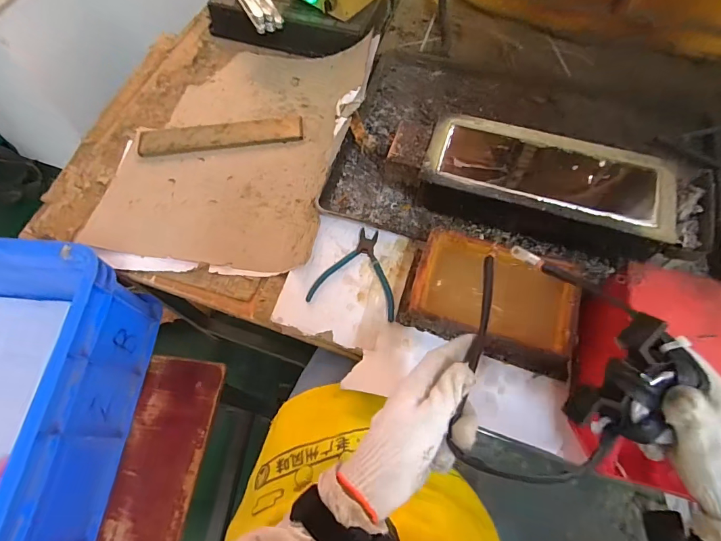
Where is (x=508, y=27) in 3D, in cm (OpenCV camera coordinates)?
(32.4, -53.2, 86.0)

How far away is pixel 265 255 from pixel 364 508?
0.430m

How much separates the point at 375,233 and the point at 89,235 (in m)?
0.482

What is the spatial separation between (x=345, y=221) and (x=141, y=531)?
21.31 inches

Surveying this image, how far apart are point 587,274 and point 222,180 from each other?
0.626 metres

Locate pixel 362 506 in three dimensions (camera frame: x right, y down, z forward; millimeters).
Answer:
(2, 172, 286)

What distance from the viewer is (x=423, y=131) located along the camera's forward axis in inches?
24.28

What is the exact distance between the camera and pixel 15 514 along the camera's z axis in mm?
425

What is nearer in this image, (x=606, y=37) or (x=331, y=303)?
(x=331, y=303)

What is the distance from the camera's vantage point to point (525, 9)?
0.855 metres

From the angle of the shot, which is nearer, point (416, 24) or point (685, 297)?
point (685, 297)

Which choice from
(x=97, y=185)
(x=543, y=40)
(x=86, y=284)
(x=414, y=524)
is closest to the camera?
(x=414, y=524)

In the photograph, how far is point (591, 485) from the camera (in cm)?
125.3

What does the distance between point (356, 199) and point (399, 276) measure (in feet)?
0.505

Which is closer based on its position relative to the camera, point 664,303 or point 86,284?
point 664,303

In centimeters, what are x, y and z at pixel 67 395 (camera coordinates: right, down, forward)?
(-36.5, 15.6, 48.9)

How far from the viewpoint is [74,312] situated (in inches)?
19.20

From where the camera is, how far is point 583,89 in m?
0.757

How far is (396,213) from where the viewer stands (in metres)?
0.634

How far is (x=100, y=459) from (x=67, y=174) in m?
0.493

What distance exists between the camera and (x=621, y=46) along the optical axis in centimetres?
83.3

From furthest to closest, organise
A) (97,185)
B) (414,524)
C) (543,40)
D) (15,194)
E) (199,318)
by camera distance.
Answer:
(15,194), (199,318), (543,40), (97,185), (414,524)

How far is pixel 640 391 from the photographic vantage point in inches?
12.00
